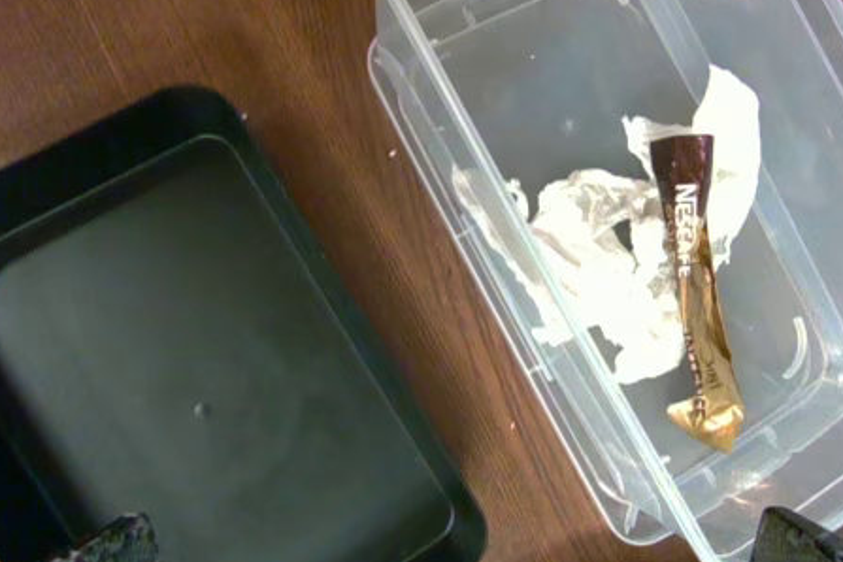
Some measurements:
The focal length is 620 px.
Which lateral direction should the brown wrapper be displaced in so that it is horizontally centred in the frame, the camera remaining stationary?
Left.
To put the black tray seen at <123, 353> where the brown wrapper is, should it go right or left in the photo?
Right.
So if the arm pushes the gripper 0.43 metres forward, do the fingertips end up past the brown wrapper or not? (yes/no)
Yes.
Will the fingertips go beyond the black tray seen at <123, 353> if the gripper is pushed forward 0.3 metres? (yes/no)
Yes.
